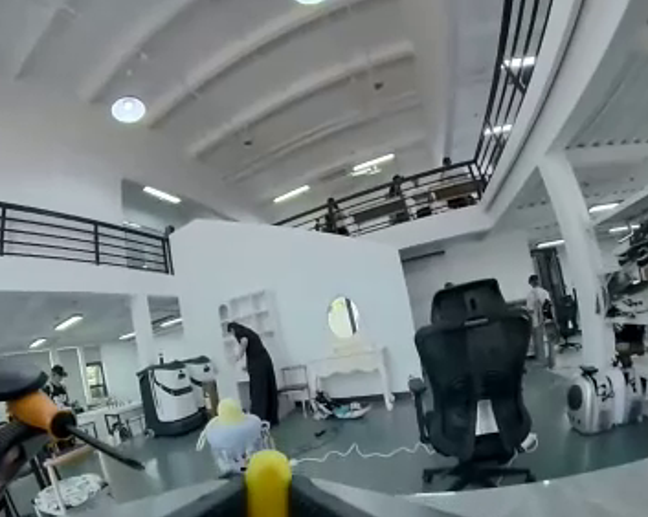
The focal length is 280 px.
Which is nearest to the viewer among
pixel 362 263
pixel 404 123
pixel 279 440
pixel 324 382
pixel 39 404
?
pixel 39 404

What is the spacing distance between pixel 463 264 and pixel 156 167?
6731 mm

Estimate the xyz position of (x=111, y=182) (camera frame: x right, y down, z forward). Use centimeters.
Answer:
(-389.4, -171.3, 445.5)

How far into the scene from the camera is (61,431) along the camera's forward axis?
0.311 ft

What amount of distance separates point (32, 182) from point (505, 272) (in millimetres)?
8476

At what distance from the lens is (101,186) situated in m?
4.241

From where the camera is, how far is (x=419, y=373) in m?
3.374

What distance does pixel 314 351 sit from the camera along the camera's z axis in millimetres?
3863

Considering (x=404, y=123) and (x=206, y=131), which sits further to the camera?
(x=404, y=123)

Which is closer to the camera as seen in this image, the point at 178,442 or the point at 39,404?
the point at 39,404

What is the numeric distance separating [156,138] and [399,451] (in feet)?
24.031

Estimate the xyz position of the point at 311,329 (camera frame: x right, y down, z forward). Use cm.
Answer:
(-17.2, 102.2, 396.8)

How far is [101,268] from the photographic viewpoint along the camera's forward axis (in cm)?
360.3

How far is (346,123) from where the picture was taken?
679.3cm

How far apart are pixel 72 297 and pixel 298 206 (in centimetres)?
640.7

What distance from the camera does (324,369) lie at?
3.593m

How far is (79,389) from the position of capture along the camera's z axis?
14.597 feet

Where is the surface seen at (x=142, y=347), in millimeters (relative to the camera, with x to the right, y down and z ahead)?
(-3091, 1386, 3881)

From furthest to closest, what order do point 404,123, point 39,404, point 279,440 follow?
1. point 404,123
2. point 279,440
3. point 39,404

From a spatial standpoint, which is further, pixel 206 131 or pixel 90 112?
pixel 206 131

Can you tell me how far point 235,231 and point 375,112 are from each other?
451.5 cm

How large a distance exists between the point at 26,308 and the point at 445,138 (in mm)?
8823

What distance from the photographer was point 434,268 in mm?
5714
